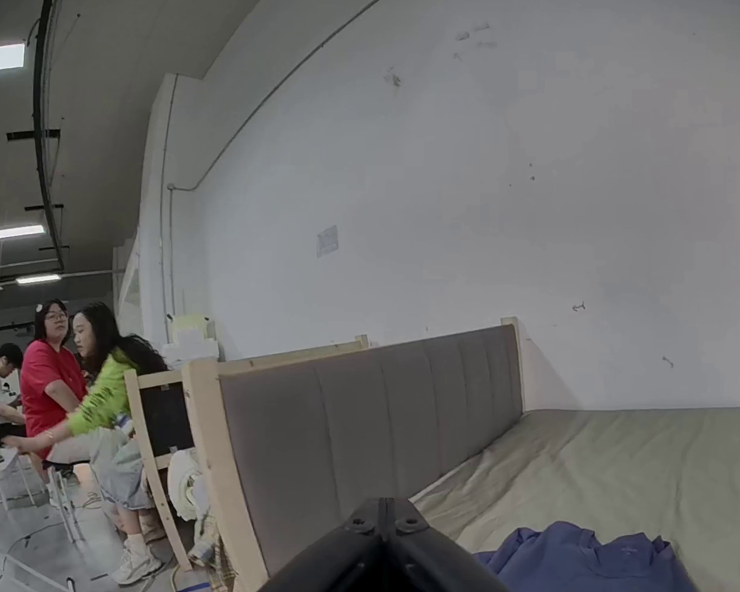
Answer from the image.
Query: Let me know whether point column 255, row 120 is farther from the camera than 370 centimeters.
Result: no
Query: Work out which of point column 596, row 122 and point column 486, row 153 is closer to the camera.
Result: point column 596, row 122
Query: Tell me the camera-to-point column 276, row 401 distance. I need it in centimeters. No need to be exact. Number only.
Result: 50
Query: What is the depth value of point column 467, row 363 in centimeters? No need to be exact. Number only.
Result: 90
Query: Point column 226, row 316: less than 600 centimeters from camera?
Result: yes
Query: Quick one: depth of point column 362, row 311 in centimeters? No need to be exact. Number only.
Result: 194
